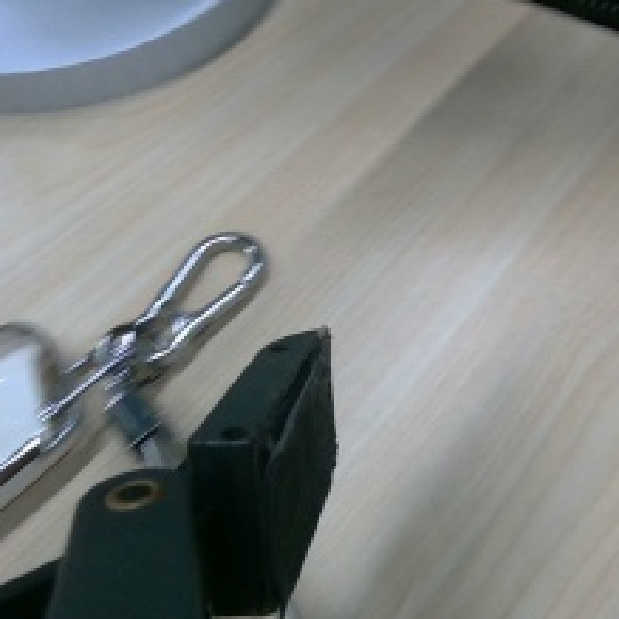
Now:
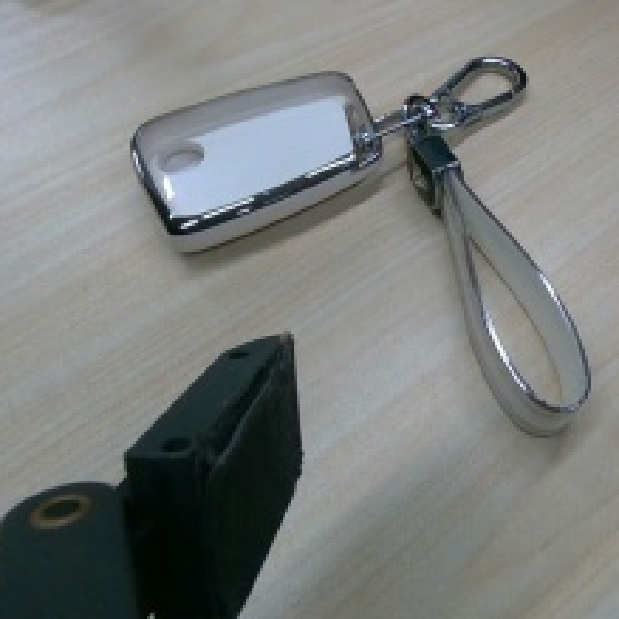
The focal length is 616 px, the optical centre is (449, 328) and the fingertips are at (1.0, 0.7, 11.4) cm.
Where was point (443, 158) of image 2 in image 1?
[142, 423]
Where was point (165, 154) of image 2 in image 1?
out of view
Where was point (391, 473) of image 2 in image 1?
out of view
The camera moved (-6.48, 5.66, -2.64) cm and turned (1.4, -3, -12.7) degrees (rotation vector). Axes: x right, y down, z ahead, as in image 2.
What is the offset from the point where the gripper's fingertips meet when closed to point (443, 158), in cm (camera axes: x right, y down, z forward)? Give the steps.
Same point in image 1: (142, 423)
Lens distortion: small
Without the rotation = (142, 423) rotated by (-1.4, 3, 12.7) degrees = (166, 371)
Shift in x = 166 - 443 = -277 px
Pixels from centre = 166 - 449 = -283 px
Depth = (focal length * move right - pixels from centre * move ahead) / shift = (616 * (-6.48) - (-283) * (-2.64)) / (-277) = (-3991.68 - 747.12) / (-277) = -4738.8 / (-277) = 17.1 cm
Right of the camera = (x - centre x) * depth / focal length = (443 - 449) * 17.1 / 616 = -0.2 cm
Down from the camera = (y - centre y) * depth / focal length = (158 - 328) * 17.1 / 616 = -4.7 cm
From the fingertips = (right, down, depth) - fingertips = (-0.2, -4.7, 17.1) - (1.0, 0.7, 11.4) = (-1.2, -5.4, 5.7) cm
Between the fingers? no
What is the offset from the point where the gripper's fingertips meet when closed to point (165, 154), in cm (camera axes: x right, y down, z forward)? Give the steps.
Same point in image 1: out of view, so can't triangulate
Estimated depth: about 16.2 cm
Right of the camera = (x - centre x) * depth / focal length = (165 - 449) * 16.2 / 616 = -7.5 cm
Down from the camera = (y - centre y) * depth / focal length = (154 - 328) * 16.2 / 616 = -4.6 cm
From the fingertips = (right, down, depth) - fingertips = (-7.5, -4.6, 16.2) - (1.0, 0.7, 11.4) = (-8.5, -5.3, 4.8) cm
Between the fingers? no
